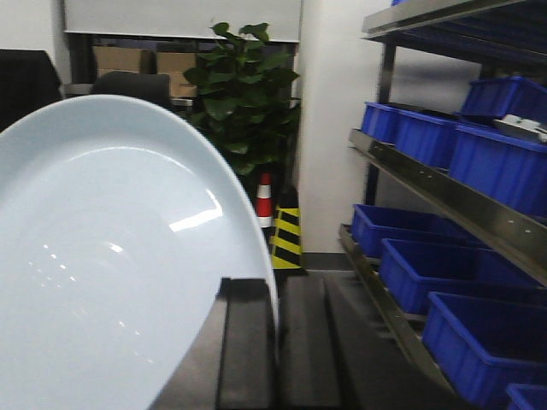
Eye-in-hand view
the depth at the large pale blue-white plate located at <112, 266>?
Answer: The camera is 0.177 meters from the large pale blue-white plate located at <112, 266>.
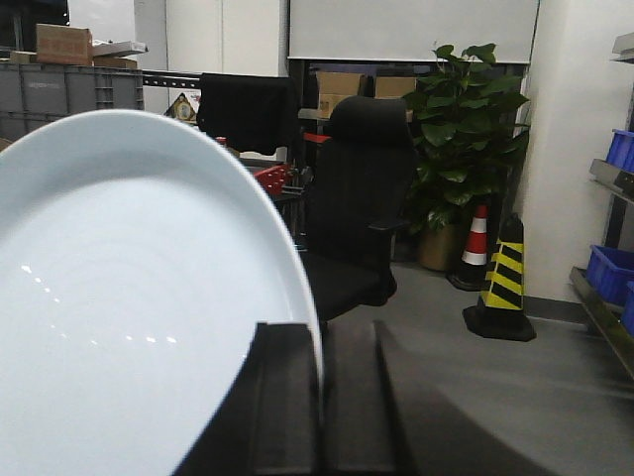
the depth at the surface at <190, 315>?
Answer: The camera is 0.163 meters from the surface at <190, 315>.
